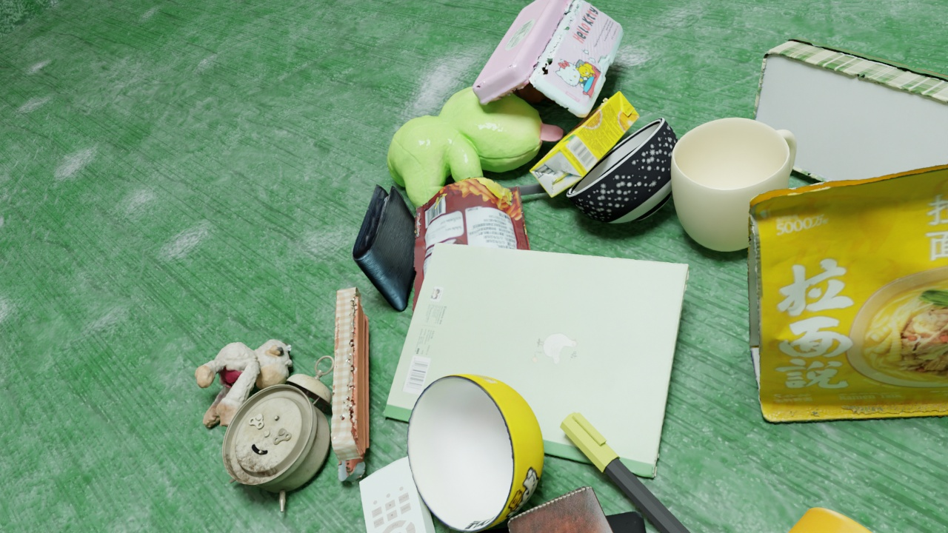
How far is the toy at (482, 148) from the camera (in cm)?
81.1
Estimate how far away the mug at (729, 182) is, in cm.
62.6
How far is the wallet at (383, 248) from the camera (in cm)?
72.8
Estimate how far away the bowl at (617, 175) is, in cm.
68.4
